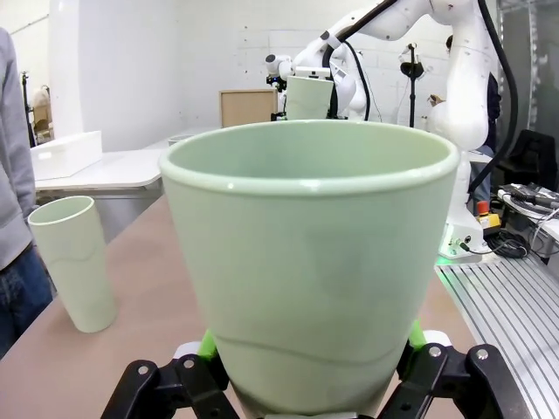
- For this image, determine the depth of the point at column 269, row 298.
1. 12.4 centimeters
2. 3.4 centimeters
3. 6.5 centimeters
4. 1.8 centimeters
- 3
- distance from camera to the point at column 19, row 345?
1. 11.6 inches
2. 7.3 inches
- 1
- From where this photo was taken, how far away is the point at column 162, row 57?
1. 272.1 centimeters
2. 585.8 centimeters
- 1
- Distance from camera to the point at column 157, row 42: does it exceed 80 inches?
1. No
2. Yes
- 2
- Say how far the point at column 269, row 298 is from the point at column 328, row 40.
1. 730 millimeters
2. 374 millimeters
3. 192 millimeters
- 1
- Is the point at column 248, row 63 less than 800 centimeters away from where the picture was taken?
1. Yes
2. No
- 1
